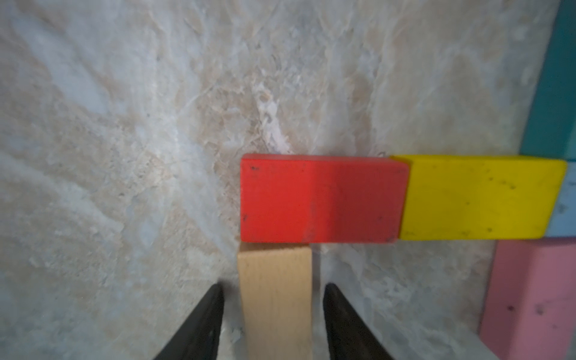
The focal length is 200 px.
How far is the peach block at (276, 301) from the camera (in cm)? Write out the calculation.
Actual span ≈ 2.9 cm
Endpoints: (241, 301), (312, 301)
Span in pixels = 312 − 241 = 71 px
Depth = focal length × actual span / span in pixels = 200 × 2.9 / 71 = 8.2 cm
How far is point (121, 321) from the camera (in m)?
0.098
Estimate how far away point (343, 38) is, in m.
0.075
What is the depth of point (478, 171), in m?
0.074
